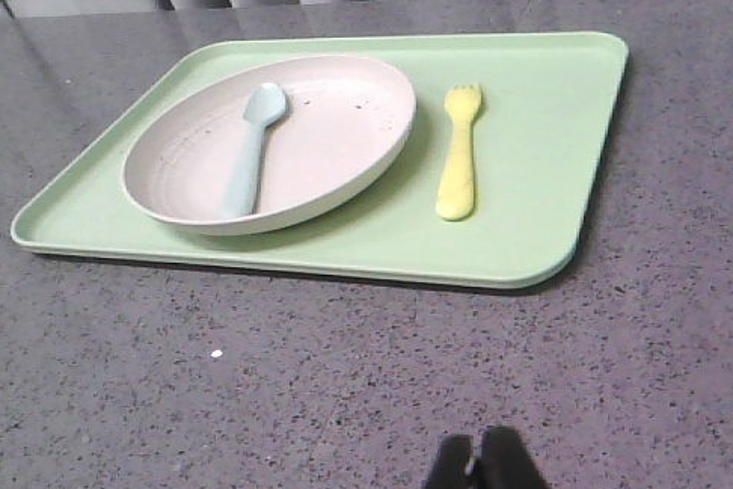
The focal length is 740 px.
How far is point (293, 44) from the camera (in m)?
0.627
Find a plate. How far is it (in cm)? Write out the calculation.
Position in the image: (343, 132)
Endpoints: (127, 195), (413, 99)
Size in the image = √((413 − 127)² + (195 − 99)²) = 302 px
Physical size ≈ 18.9 cm
Distance from the camera = focal length × physical size / size in the image = 740 × 18.9 / 302 = 46.3 cm
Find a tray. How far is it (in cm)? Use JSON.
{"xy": [549, 83], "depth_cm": 52.1}
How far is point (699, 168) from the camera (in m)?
0.431
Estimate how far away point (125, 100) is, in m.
0.617
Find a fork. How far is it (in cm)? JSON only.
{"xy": [463, 101], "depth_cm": 51.1}
